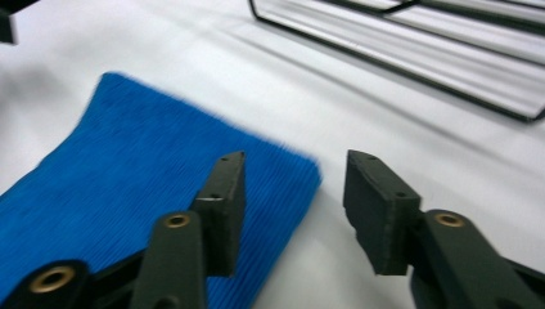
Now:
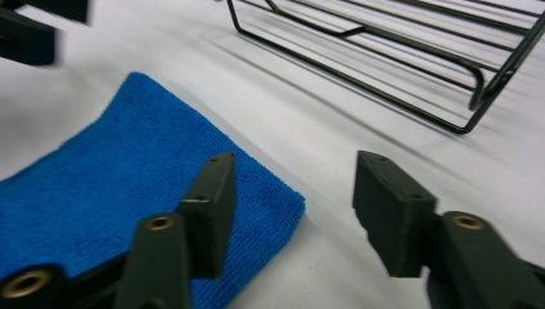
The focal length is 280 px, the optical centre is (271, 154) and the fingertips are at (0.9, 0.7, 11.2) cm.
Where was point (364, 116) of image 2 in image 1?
[409, 107]
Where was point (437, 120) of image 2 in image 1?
[498, 109]
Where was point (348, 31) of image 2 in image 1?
[396, 7]
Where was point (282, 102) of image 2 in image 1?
[312, 94]
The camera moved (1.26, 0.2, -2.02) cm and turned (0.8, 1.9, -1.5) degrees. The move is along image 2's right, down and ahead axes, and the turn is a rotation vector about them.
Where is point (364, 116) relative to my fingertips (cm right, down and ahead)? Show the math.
Match in image 1: (409, 107)
Lens distortion: small
Corrected for the turn = (409, 107) rotated by (-0.8, -1.9, 1.5) degrees = (398, 115)
Disparity in x = 398 − 364 = 34 px
Pixels from centre = 398 − 271 = 127 px
Depth = (focal length × move right − pixels from centre × move ahead) ÷ disparity = (280 × 1.26 − 127 × (-2.02)) ÷ 34 = (352.8 − (-256.54)) ÷ 34 = 609.34 ÷ 34 = 17.9 cm
Right of the camera = (x − centre x) × depth ÷ focal length = (364 − 271) × 17.9 ÷ 280 = 5.9 cm
Down from the camera = (y − centre y) × depth ÷ focal length = (116 − 154) × 17.9 ÷ 280 = -2.4 cm
Offset = (right, down, depth) − fingertips = (5.9, -2.4, 17.9) − (0.9, 0.7, 11.2) = (5.0, -3.1, 6.7) cm
Between the fingers? no
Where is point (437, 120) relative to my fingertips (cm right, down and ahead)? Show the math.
Match in image 1: (498, 109)
Lens distortion: small
Corrected for the turn = (498, 109) rotated by (-0.8, -1.9, 1.5) degrees = (484, 120)
Disparity in x = 484 − 437 = 47 px
Pixels from centre = 484 − 271 = 213 px
Depth = (focal length × move right − pixels from centre × move ahead) ÷ disparity = (280 × 1.26 − 213 × (-2.02)) ÷ 47 = (352.8 − (-430.26)) ÷ 47 = 783.06 ÷ 47 = 16.7 cm
Right of the camera = (x − centre x) × depth ÷ focal length = (437 − 271) × 16.7 ÷ 280 = 9.9 cm
Down from the camera = (y − centre y) × depth ÷ focal length = (120 − 154) × 16.7 ÷ 280 = -2.0 cm
Offset = (right, down, depth) − fingertips = (9.9, -2.0, 16.7) − (0.9, 0.7, 11.2) = (9.0, -2.7, 5.5) cm
Between the fingers? no
